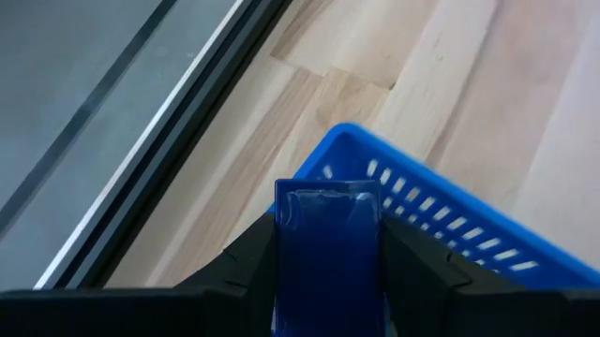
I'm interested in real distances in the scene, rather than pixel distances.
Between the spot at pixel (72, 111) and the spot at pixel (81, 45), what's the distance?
approx. 0.221 metres
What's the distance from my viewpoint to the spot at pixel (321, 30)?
approx. 0.210 metres
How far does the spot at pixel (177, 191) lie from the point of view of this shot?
approx. 0.194 metres
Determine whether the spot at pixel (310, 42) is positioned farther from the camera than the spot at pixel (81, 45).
nope
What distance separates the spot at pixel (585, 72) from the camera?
approx. 0.174 metres
